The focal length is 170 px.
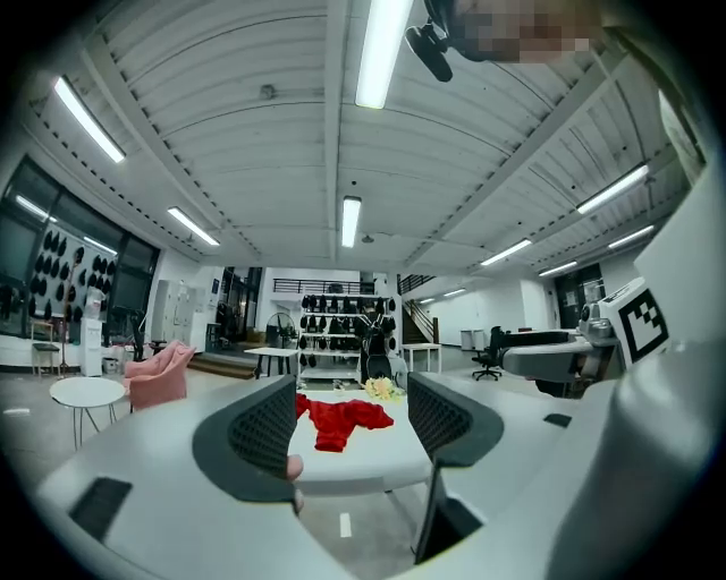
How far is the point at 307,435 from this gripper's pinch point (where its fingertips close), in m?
0.62

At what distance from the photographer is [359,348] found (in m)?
3.54

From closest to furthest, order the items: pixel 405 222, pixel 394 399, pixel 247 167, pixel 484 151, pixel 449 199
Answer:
pixel 394 399 < pixel 484 151 < pixel 247 167 < pixel 449 199 < pixel 405 222

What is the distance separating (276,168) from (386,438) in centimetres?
250.6

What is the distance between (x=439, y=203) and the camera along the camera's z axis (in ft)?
7.31

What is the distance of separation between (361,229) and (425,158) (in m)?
1.71

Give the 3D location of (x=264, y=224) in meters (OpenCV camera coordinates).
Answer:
(-1.719, -1.191, 2.778)

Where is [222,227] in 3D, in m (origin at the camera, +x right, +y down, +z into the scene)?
(-2.380, -1.102, 2.421)

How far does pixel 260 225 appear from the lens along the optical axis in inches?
109.15

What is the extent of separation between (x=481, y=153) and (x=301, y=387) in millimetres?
2638

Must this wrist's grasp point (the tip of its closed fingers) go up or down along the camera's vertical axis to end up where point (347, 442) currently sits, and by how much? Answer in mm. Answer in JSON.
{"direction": "down", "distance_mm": 453}

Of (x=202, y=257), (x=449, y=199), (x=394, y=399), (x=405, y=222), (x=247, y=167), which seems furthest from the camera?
(x=202, y=257)

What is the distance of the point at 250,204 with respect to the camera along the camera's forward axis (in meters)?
2.20

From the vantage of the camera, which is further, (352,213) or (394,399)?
(352,213)

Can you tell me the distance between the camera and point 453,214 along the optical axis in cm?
244.5

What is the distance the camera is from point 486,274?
4.78 metres

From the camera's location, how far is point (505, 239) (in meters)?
2.99

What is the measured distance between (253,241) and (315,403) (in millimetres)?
3803

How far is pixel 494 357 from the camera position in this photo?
286.8cm

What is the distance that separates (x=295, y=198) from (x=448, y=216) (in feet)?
7.92

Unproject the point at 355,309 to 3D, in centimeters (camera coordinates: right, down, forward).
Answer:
(-8.1, 43.6, 370.8)

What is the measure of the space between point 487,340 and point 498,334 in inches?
99.92

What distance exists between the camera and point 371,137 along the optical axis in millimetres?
1336

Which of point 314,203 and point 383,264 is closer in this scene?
point 314,203

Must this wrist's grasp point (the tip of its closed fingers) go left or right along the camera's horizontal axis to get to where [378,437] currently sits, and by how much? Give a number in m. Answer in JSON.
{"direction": "right", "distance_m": 0.058}

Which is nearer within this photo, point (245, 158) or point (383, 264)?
point (245, 158)

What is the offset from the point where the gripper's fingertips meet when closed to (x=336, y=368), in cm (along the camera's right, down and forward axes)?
(-54.3, 178.8, 364.7)
